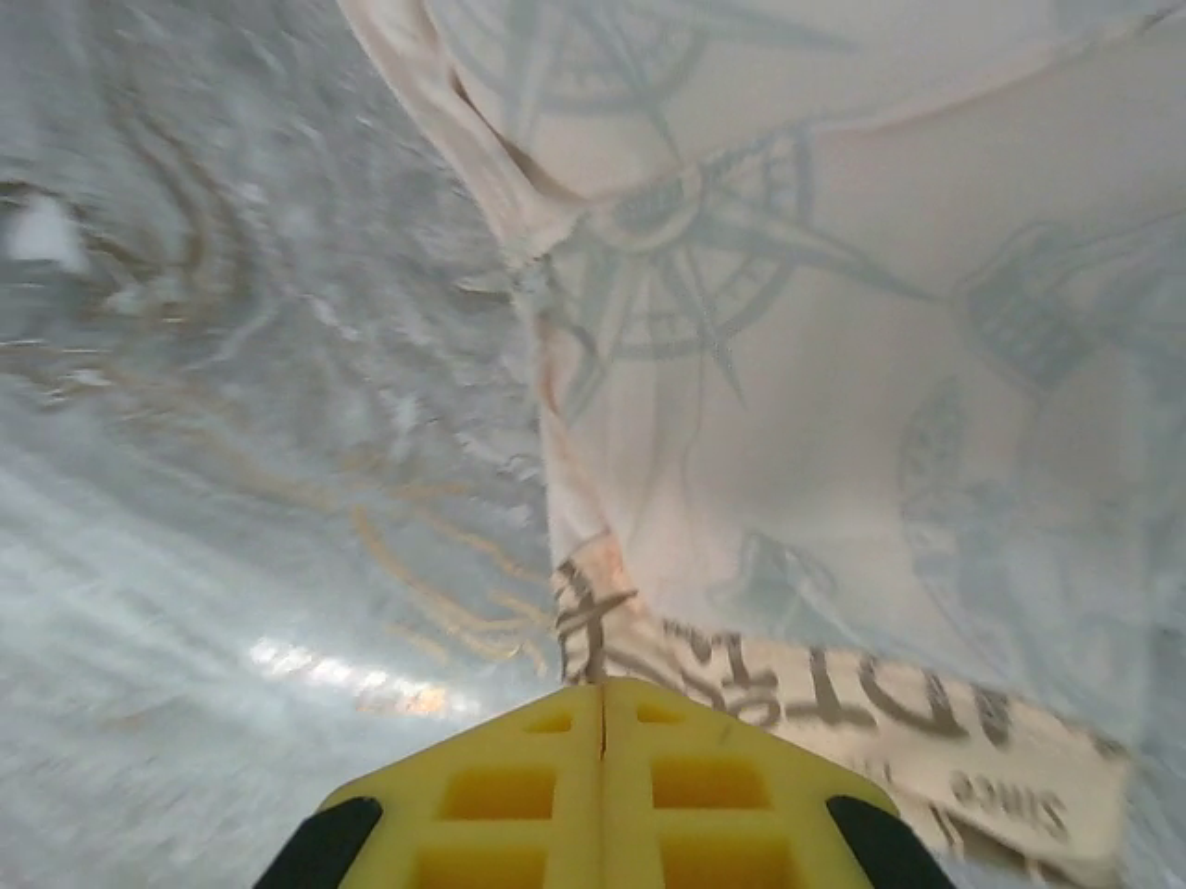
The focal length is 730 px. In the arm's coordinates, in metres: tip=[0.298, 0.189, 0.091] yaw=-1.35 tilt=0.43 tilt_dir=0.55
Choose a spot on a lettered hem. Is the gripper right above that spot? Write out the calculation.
Lettered hem: pixel (777, 686)
Spot straight below the gripper: (648, 586)
Gap right in the image: about 0.030 m
Gap up in the image: about -0.023 m
Image right, in the arm's axes = (cos(yaw), sin(yaw)) = (cos(-1.35), sin(-1.35)) = (0.219, -0.976)
Image up, in the arm's axes = (-sin(yaw), cos(yaw)) = (0.976, 0.219)
Move = gap right * image right + gap up * image up = 0.030 * (0.219, -0.976) + (-0.023) * (0.976, 0.219) = (-0.016, -0.034) m
Target = tip + move = (0.298, 0.189) + (-0.016, -0.034) = (0.282, 0.155) m
Length of the move = sqrt((-0.016)^2 + (-0.034)^2) = 0.038 m
Lined up (within 0.02 m)? 0.038 >= 0.02, so no
